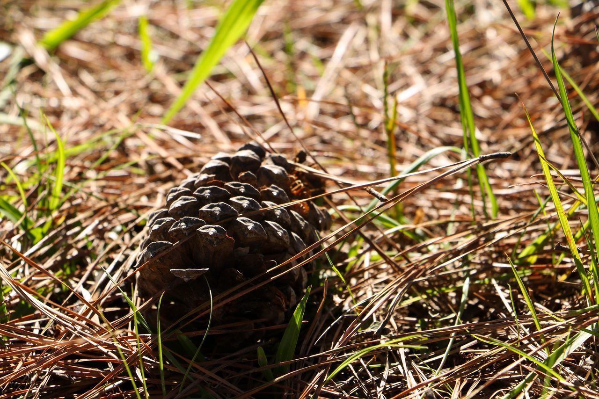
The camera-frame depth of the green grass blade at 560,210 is 0.28 meters.
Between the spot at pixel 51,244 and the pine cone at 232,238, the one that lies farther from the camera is the spot at pixel 51,244.
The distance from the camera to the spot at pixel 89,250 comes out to 0.35 meters.
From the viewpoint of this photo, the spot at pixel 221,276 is 0.29 meters away.
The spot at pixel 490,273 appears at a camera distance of 0.33 meters.
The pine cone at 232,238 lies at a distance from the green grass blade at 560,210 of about 0.13 meters.
